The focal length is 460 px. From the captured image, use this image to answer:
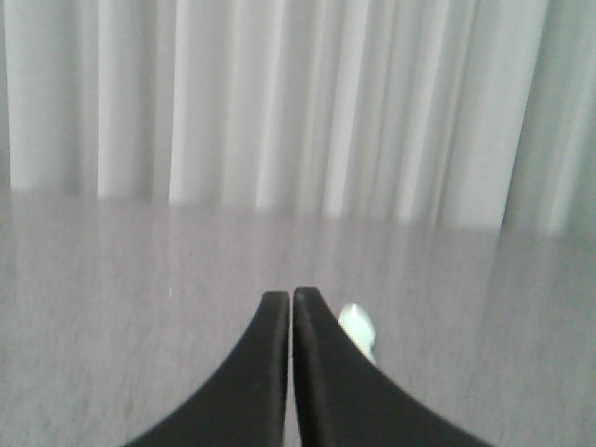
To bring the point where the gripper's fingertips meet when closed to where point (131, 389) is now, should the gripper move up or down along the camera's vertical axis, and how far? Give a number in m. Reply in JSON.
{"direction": "down", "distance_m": 0.098}

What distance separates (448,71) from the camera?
2.430 feet

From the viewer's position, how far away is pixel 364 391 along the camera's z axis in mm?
73

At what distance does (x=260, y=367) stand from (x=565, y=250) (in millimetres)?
783

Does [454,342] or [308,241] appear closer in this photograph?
[454,342]

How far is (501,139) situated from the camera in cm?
76.3

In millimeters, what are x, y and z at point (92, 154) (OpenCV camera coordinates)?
(-325, -85, 779)

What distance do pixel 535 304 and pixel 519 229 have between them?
12.86 inches

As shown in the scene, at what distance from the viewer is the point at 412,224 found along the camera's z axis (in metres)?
0.780

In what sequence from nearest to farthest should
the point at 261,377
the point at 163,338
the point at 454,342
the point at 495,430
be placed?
the point at 261,377 < the point at 495,430 < the point at 163,338 < the point at 454,342

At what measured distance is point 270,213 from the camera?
759 mm

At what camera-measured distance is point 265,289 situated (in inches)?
19.36

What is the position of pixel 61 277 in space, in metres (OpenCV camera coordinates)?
(-0.228, 0.074, 0.473)

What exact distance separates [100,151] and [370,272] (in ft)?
1.529

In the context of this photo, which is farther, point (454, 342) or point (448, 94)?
point (448, 94)

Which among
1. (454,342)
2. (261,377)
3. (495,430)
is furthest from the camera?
(454,342)

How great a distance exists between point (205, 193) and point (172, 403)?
511 mm

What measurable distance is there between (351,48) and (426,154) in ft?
0.696

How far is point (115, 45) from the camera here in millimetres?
707

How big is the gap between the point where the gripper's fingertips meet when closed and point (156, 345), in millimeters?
288

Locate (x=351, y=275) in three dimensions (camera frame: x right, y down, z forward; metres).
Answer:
(0.077, 0.084, 0.550)

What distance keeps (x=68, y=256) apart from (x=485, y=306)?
46.5 centimetres

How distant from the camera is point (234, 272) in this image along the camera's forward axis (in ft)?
1.727

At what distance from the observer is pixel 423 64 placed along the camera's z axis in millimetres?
741

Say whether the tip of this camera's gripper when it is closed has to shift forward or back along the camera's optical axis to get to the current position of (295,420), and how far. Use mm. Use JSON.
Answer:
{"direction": "forward", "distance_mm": 192}

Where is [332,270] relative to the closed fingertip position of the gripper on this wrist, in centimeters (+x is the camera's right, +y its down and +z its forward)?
(5.6, 4.9, 43.6)

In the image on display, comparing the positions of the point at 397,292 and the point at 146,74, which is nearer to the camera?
the point at 397,292
